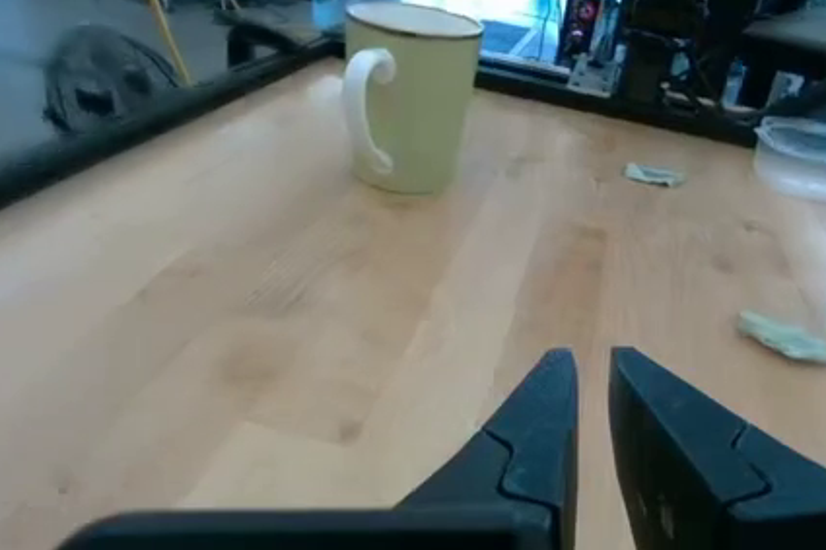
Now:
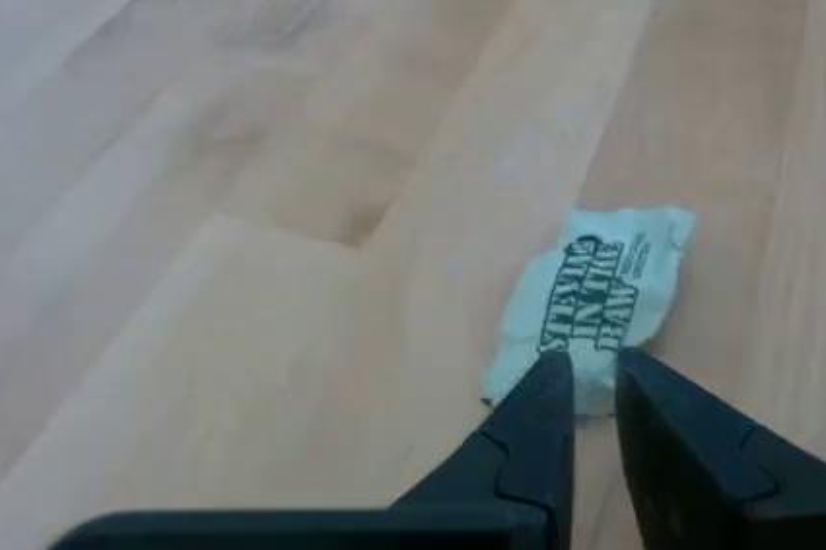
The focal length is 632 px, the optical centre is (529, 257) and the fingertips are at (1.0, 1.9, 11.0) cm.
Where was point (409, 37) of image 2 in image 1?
[365, 319]
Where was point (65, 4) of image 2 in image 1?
[104, 273]
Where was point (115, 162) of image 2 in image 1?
[165, 383]
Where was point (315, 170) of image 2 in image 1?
[313, 397]
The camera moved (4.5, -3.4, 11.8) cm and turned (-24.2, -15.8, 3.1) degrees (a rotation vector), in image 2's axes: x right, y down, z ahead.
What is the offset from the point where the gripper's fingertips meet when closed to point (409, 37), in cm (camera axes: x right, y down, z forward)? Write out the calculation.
Same point in image 1: (365, 319)
Lens distortion: small
Corrected for the turn = (365, 319) rotated by (24.2, 15.8, -3.1) degrees = (538, 49)
Parallax in x = 538 - 409 = 129 px
Pixels from centre = 538 - 529 = 9 px
Depth = (focal length · move right - pixels from centre · move ahead) / parallax = (632 · 4.5 - 9 · 11.8) / 129 = (2844 - 106.2) / 129 = 2737.8 / 129 = 21.2 cm
Right of the camera = (x - centre x) · depth / focal length = (409 - 529) · 21.2 / 632 = -4.0 cm
Down from the camera = (y - centre y) · depth / focal length = (37 - 257) · 21.2 / 632 = -7.4 cm
Offset = (right, down, depth) - fingertips = (-4.0, -7.4, 21.2) - (1.0, 1.9, 11.0) = (-5.0, -9.3, 10.2) cm
Would closing now pinch that exact spot? no
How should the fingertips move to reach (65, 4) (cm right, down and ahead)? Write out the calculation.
Same point in image 1: (104, 273)
Lens distortion: small
Corrected for the turn = (104, 273) rotated by (24.2, 15.8, -3.1) degrees = (298, 25)
Parallax in x = 298 - 65 = 233 px
Pixels from centre = 298 - 529 = -231 px
Depth = (focal length · move right - pixels from centre · move ahead) / parallax = (632 · 4.5 - (-231) · 11.8) / 233 = (2844 - (-2725.8)) / 233 = 5569.8 / 233 = 23.9 cm
Right of the camera ≈ -17.8 cm
Down from the camera ≈ -9.7 cm
Offset = (right, down, depth) - fingertips = (-17.8, -9.7, 23.9) - (1.0, 1.9, 11.0) = (-18.8, -11.6, 12.9) cm
Would closing now pinch that exact spot? no
